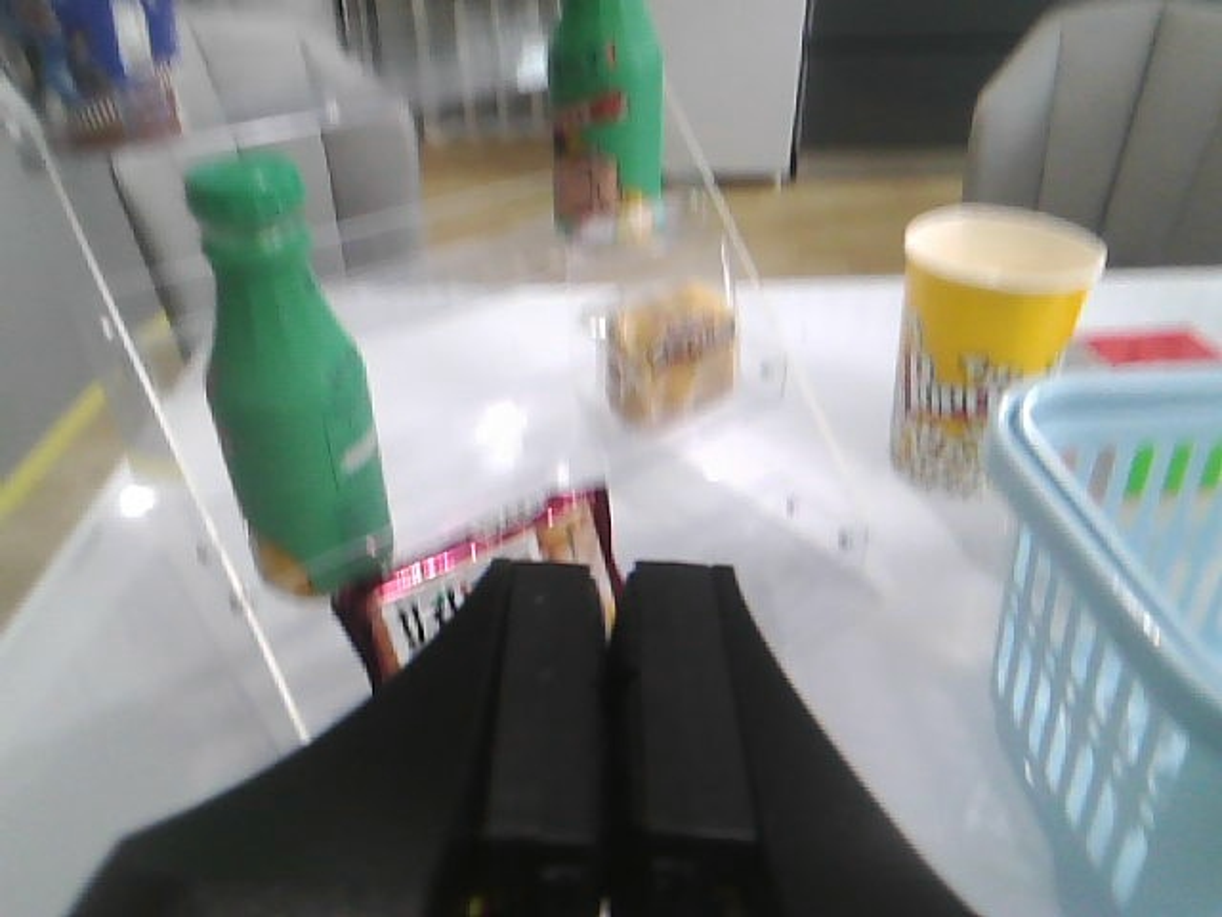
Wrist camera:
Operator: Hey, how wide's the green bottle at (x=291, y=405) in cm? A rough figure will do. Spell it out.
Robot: six centimetres
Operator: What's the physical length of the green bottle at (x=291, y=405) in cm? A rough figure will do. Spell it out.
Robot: nineteen centimetres
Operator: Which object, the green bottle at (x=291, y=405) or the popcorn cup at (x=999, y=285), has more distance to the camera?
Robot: the popcorn cup
